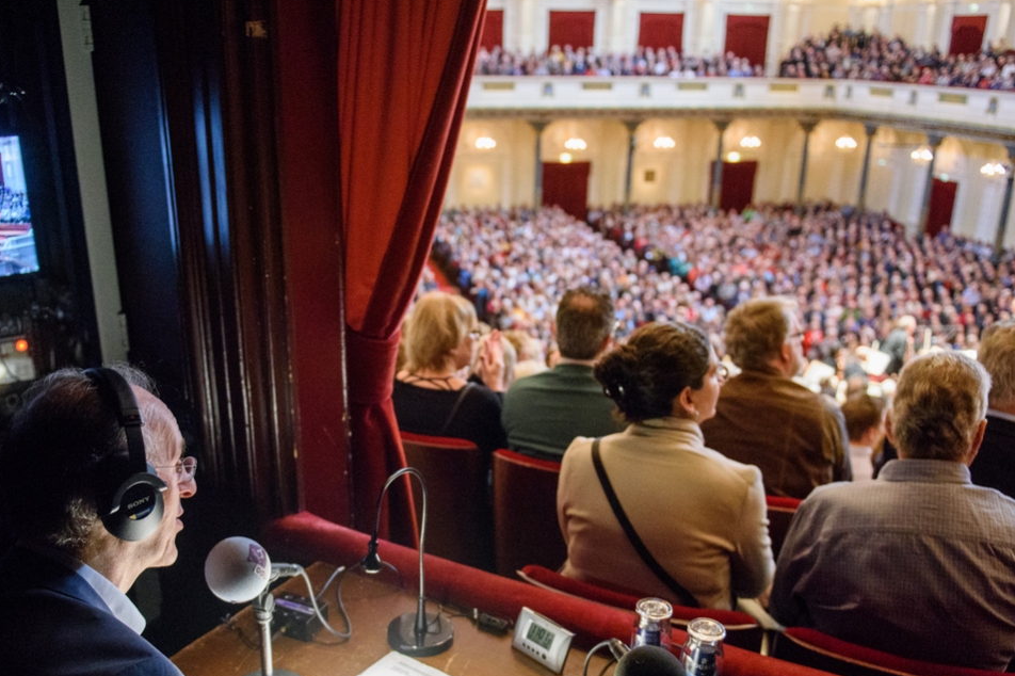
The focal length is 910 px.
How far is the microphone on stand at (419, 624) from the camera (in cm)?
187.1
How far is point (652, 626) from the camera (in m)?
1.63
